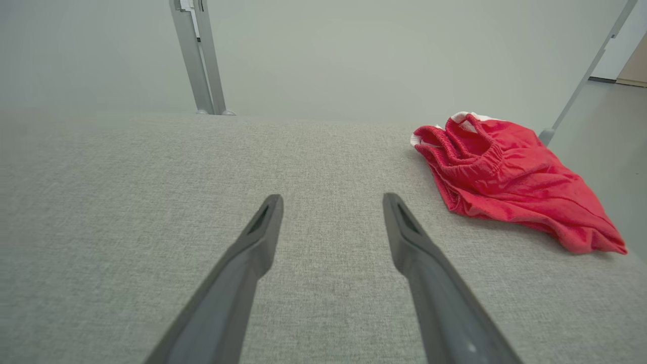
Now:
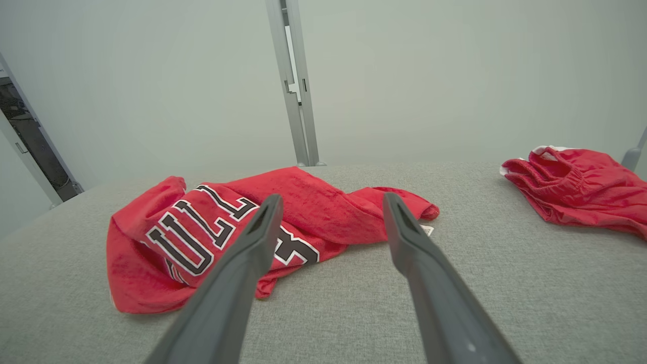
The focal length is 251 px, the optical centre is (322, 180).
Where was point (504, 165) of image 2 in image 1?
[417, 132]
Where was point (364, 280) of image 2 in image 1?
[160, 308]
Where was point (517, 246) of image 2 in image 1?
hidden
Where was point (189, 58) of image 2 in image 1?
out of view
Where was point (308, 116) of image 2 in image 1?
[209, 51]
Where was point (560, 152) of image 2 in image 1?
[482, 123]
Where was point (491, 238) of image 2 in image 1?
[376, 234]
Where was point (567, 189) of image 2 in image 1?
[482, 172]
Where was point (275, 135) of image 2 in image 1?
[166, 70]
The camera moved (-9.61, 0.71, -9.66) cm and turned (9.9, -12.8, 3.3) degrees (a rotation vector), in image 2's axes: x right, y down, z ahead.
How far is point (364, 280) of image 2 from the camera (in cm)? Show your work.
Match in image 1: (160, 308)
Lens distortion: small
Corrected for the turn = (160, 308) rotated by (-9.9, 12.8, -3.3) degrees = (227, 358)
Disparity in x = 227 - 364 = -137 px
Pixels from centre = 227 - 322 = -95 px
Depth = (focal length · move right - pixels from centre · move ahead) / disparity = (251 · (-9.61) - (-95) · (-9.66)) / (-137) = (-2412.11 - 917.7) / (-137) = -3329.81 / (-137) = 24.3 cm
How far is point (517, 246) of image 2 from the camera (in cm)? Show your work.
Match in image 1: hidden, so can't triangulate
Estimated depth ≈ 25.4 cm
